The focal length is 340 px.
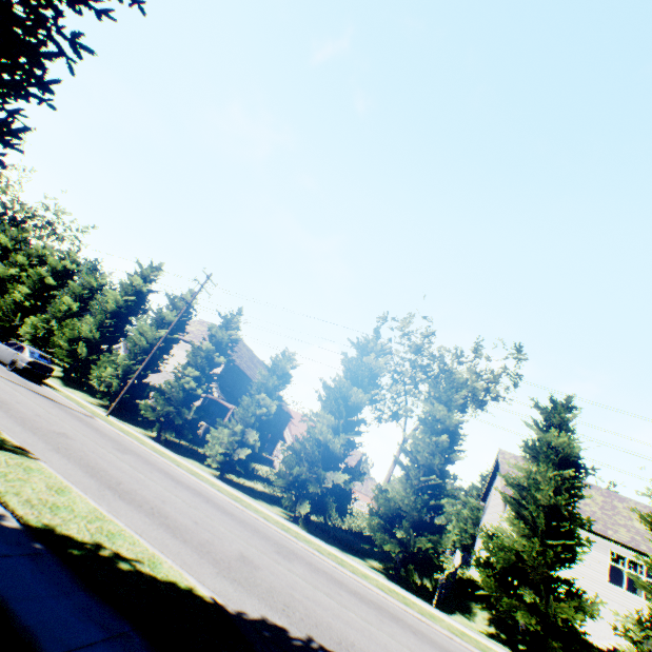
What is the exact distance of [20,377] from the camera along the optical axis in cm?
1988

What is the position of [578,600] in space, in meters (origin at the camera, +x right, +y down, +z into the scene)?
(10.26, 11.15, 13.73)

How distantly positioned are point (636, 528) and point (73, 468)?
3388cm

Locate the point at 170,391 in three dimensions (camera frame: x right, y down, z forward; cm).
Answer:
(-1058, 442, 2303)

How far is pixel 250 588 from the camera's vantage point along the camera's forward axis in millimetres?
7004

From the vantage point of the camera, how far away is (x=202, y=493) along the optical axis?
45.6 ft

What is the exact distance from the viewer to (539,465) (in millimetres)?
16559

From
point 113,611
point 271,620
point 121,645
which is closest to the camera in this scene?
point 121,645

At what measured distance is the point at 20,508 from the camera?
5.33 m

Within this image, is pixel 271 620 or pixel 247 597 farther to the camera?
pixel 247 597

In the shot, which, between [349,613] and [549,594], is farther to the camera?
[549,594]

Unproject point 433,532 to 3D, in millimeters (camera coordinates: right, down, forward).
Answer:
(5301, 10174, 16701)

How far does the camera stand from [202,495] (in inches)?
531

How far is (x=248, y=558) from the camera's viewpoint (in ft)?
28.8

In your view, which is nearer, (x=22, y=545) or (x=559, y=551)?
(x=22, y=545)

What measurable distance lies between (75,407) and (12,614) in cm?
1974

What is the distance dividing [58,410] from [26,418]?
5038mm

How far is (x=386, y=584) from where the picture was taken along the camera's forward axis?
46.1 feet

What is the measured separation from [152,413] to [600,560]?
3090 centimetres

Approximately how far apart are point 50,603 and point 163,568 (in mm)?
2327

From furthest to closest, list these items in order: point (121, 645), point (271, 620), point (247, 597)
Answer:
point (247, 597) > point (271, 620) > point (121, 645)

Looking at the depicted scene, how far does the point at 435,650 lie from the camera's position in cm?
917

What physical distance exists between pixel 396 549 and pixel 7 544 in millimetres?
15321
